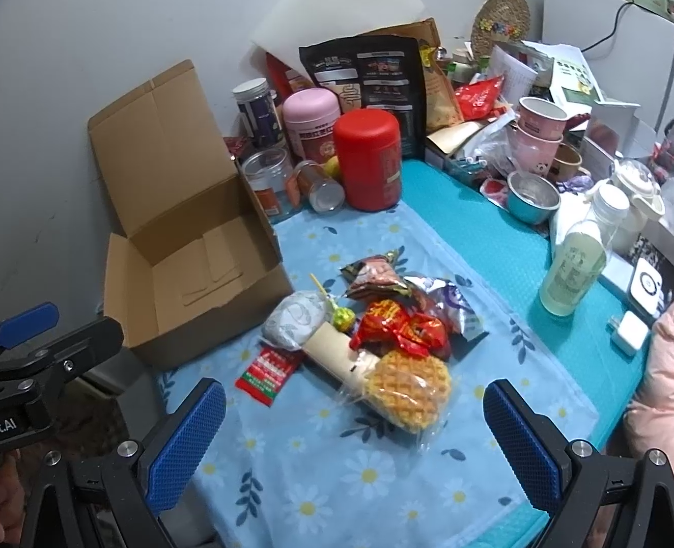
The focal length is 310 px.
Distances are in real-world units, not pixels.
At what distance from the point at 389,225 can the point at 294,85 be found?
13.45 inches

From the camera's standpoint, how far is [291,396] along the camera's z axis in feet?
1.15

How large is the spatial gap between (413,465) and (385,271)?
22.5 centimetres

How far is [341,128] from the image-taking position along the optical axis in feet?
1.36

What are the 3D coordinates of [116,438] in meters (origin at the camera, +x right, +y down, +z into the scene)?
(-0.590, 0.420, 0.588)

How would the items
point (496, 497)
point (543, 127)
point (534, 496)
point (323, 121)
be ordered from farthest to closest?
1. point (323, 121)
2. point (543, 127)
3. point (496, 497)
4. point (534, 496)

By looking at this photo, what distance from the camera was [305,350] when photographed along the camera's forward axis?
0.34m

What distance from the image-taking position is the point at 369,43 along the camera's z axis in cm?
40.6

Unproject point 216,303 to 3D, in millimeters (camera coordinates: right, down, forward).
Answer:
(-178, 42, 438)

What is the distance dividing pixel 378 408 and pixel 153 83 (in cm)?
57.8

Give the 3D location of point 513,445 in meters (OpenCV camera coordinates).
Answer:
(0.053, 0.052, 0.073)

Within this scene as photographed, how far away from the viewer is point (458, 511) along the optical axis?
9.24 inches

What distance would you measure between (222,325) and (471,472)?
0.33 meters

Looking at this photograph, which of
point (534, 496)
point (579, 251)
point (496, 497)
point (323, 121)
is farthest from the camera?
point (323, 121)

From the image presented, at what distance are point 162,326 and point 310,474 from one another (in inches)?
12.24

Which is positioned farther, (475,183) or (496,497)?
(475,183)

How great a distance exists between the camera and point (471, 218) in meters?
0.47

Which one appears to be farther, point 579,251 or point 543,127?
point 543,127

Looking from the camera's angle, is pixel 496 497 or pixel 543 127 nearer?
pixel 496 497

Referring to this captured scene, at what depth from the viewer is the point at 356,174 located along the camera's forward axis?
0.46 m

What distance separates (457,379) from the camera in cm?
33.0

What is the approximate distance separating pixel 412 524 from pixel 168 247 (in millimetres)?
536

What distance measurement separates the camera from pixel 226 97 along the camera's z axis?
1.643ft
